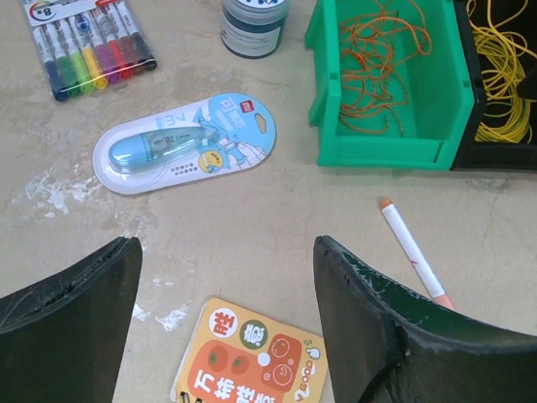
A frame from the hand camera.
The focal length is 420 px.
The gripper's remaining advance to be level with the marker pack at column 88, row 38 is 11.4 inches.
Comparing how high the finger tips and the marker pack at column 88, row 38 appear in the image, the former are lower.
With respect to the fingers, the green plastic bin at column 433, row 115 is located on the right.
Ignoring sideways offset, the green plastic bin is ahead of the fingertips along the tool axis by 8.4 inches.
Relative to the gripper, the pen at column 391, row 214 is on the right.
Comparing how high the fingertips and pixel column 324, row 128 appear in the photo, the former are lower.
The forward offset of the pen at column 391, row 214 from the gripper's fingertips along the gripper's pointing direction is 5.7 inches.
